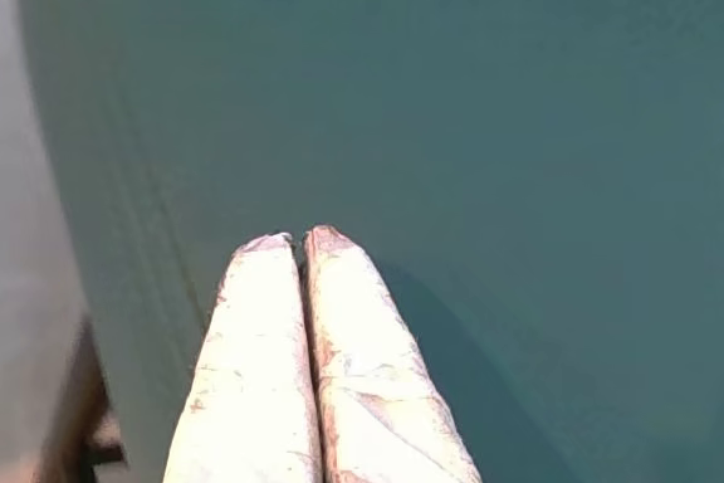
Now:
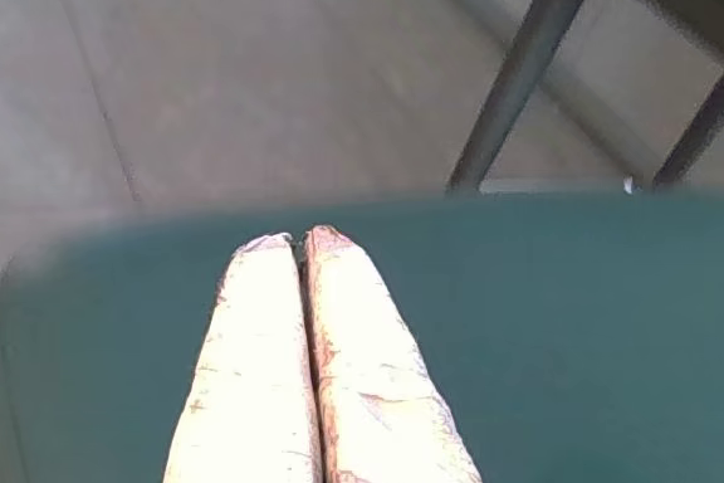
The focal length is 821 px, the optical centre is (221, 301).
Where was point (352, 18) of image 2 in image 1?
out of view
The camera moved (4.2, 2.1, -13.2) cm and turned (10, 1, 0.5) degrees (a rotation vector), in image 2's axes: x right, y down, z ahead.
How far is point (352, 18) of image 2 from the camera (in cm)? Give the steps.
Match in image 1: out of view, so can't triangulate
Depth by eye ~ 197.1 cm
